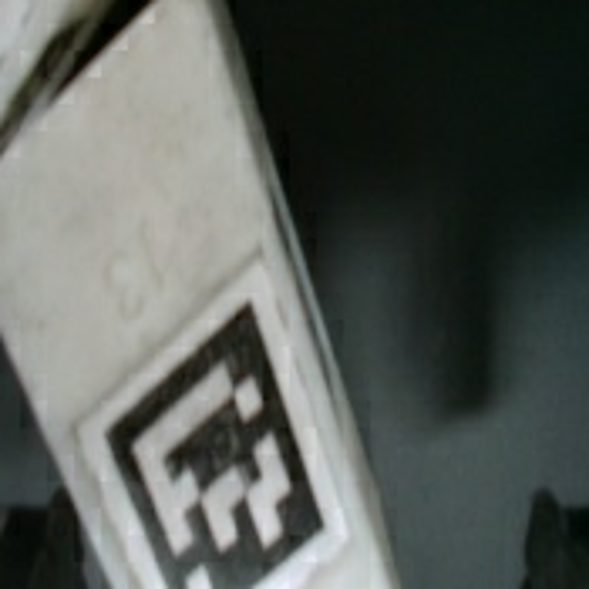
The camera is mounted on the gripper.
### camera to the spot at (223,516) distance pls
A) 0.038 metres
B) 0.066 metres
B

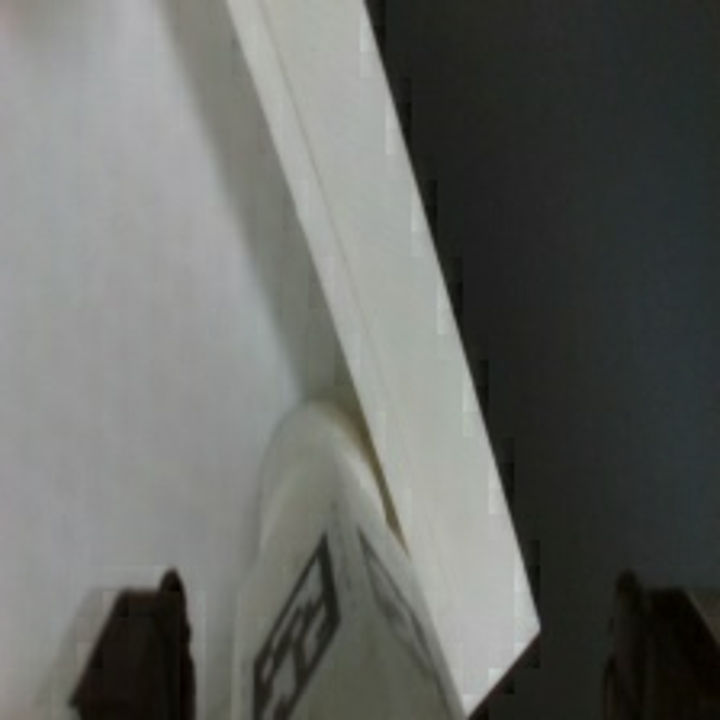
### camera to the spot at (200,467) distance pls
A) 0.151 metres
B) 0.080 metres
A

